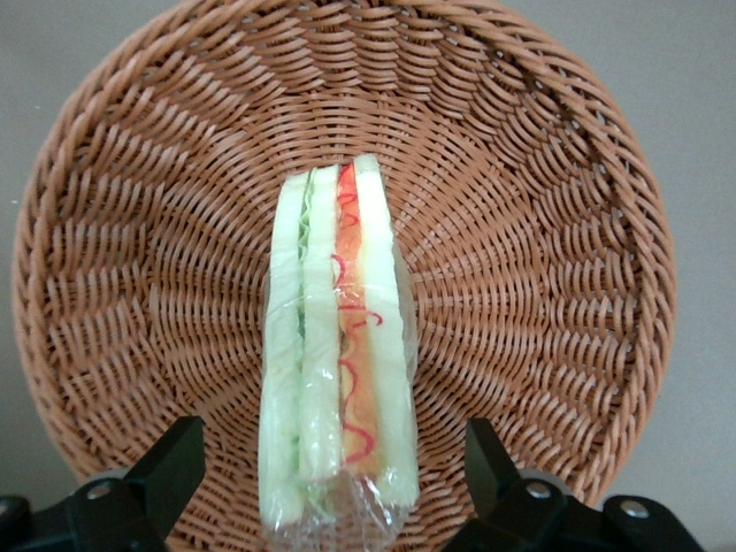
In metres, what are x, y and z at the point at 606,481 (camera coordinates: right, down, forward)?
(0.109, 0.092, 0.205)

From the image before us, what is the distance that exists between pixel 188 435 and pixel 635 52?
0.273 meters

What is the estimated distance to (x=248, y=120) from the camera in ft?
0.733

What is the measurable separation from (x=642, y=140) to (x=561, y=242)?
0.075 metres

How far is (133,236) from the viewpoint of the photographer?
0.229 metres

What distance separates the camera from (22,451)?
0.882 ft

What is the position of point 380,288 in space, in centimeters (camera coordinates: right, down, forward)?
(0.3, 0.2, 16.4)

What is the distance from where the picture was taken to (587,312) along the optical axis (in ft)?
0.722

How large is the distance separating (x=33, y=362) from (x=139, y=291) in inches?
2.22

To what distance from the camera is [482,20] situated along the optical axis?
17.6cm

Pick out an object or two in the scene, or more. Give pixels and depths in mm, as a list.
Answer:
- sandwich (335,345): 151 mm

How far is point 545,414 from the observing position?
0.233 metres

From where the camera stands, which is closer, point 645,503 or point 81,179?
point 645,503

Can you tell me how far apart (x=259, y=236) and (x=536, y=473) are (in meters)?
0.179

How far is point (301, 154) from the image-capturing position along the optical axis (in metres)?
0.226

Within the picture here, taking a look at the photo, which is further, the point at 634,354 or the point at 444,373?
the point at 444,373

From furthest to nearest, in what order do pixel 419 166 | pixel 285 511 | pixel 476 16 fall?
pixel 419 166 > pixel 476 16 > pixel 285 511

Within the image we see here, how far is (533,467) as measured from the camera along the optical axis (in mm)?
225
